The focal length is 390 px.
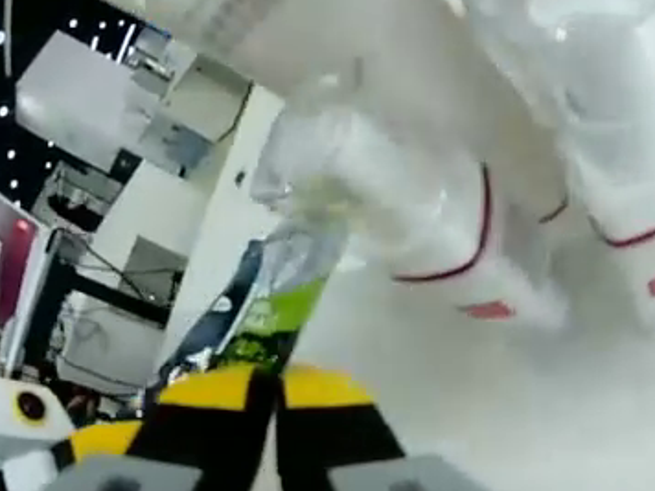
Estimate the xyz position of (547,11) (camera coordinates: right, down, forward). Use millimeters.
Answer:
(30, -28, 37)

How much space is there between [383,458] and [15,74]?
17.656ft

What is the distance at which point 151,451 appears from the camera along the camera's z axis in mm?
65

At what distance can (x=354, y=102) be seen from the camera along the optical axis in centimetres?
6.4

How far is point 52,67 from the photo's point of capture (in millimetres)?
3416

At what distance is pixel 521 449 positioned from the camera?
0.370ft

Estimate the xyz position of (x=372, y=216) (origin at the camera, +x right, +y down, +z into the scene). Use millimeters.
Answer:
(9, -5, 73)

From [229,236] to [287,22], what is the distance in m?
0.373

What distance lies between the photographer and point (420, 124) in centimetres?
6.6

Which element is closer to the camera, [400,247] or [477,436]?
[400,247]

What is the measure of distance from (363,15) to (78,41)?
536.6 centimetres

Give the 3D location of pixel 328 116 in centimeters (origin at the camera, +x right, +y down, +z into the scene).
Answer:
(0.1, -2.3, 6.7)

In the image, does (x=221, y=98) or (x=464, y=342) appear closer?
(x=464, y=342)

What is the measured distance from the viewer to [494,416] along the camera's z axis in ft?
0.419

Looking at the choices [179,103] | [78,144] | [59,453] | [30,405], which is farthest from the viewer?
[78,144]

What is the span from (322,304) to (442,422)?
4.55 inches

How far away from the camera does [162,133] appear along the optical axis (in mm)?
3919

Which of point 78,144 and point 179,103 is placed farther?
point 78,144

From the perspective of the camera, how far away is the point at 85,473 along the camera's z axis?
52 mm

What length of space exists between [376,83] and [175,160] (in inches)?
180.86

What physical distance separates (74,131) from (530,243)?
4924mm

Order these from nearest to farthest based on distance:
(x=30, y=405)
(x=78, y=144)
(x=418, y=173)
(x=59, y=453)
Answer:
(x=418, y=173)
(x=59, y=453)
(x=30, y=405)
(x=78, y=144)

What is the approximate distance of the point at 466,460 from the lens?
0.417ft
